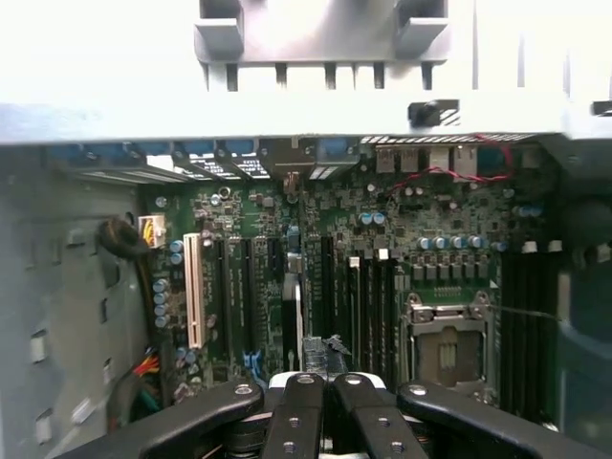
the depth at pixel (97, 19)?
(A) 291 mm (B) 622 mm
A
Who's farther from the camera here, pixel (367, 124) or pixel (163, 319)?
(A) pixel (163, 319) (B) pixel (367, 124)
A
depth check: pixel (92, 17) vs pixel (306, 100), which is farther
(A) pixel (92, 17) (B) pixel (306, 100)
A
